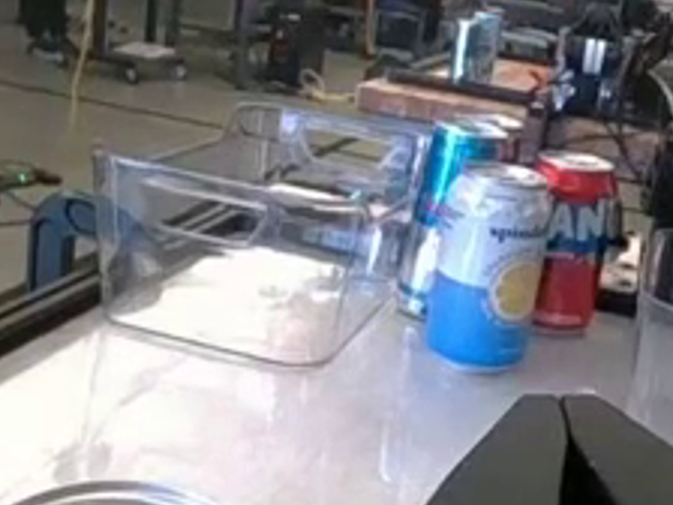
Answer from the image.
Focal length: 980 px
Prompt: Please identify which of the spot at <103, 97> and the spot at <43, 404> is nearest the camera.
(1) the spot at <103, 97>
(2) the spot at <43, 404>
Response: (2)

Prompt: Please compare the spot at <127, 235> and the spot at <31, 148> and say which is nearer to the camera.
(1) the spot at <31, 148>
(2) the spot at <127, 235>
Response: (2)

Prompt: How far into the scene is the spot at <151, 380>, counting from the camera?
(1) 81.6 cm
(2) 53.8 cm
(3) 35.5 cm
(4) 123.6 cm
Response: (2)

